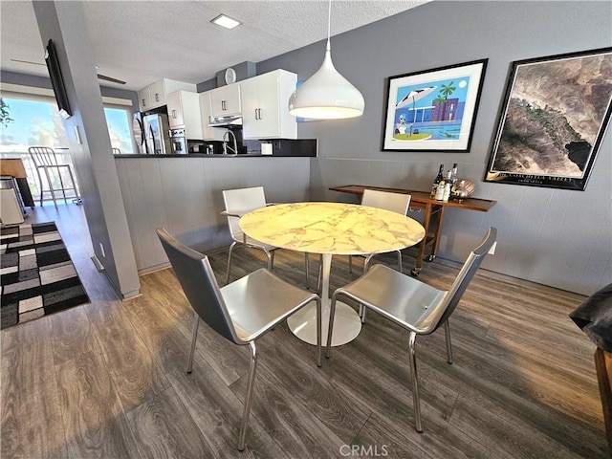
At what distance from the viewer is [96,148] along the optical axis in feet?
5.36

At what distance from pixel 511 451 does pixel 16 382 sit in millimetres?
2292

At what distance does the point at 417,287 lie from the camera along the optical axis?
1.33 meters

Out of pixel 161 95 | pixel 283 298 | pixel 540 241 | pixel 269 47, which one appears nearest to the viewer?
pixel 283 298

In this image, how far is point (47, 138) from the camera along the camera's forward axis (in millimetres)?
5113

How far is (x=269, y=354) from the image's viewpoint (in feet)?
4.74

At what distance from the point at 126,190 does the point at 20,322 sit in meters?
1.11

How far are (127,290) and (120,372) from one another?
2.64 ft

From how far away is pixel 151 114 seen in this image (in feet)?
15.8

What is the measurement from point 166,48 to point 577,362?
4.81 meters

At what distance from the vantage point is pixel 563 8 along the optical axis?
5.57ft

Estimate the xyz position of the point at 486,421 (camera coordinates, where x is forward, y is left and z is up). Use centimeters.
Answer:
(109, -80, -85)

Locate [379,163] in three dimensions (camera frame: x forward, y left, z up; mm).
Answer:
(2855, -847, 759)

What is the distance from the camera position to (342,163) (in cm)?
317

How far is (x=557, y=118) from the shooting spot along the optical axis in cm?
184

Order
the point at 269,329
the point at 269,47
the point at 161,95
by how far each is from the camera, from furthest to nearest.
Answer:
the point at 161,95, the point at 269,47, the point at 269,329

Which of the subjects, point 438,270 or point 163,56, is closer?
point 438,270

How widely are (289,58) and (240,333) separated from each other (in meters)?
3.59

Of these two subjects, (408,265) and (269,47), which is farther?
(269,47)

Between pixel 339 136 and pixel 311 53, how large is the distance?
1.09 meters

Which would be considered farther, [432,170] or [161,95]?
[161,95]

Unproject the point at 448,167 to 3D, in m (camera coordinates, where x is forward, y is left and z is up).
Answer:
(2.40, -1.39, 0.60)

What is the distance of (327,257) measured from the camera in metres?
1.50
